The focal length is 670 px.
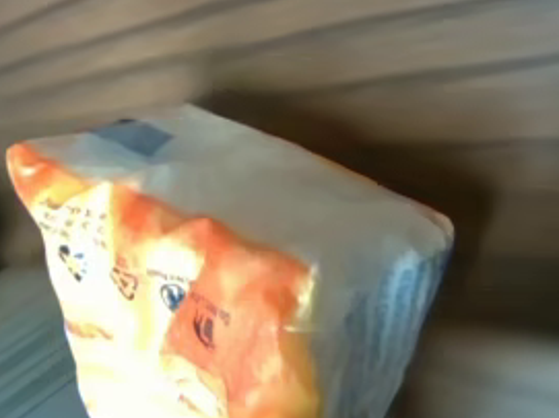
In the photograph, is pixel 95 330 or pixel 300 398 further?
pixel 95 330

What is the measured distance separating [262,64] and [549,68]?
1.64 inches

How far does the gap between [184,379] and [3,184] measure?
0.350 ft

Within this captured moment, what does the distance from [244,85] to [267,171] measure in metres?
0.02

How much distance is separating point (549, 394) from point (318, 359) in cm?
4.5

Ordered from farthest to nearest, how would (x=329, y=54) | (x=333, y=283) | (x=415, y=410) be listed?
(x=415, y=410) > (x=329, y=54) > (x=333, y=283)

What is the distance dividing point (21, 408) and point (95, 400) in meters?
0.04

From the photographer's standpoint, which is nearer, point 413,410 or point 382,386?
point 382,386

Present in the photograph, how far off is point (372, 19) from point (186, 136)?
0.03 m

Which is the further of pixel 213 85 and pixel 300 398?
pixel 213 85

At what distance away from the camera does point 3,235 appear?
0.595 feet

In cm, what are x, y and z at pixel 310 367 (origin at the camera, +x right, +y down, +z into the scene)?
(0.3, 1.6, 6.6)

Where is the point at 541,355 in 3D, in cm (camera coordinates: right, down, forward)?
(3.7, 2.0, 9.1)

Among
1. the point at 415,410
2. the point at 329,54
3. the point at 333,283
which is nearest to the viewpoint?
the point at 333,283

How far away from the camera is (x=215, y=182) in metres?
0.08

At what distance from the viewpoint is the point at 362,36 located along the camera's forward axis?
8.7 centimetres

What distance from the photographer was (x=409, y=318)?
0.254 ft

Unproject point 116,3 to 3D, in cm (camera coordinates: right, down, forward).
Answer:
(-2.7, -3.4, 11.3)

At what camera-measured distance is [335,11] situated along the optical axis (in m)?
0.09

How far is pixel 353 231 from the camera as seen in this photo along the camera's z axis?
0.07m

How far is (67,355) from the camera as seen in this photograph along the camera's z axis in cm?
14.1

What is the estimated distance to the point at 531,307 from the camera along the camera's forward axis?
0.09m

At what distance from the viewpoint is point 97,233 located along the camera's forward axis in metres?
0.08
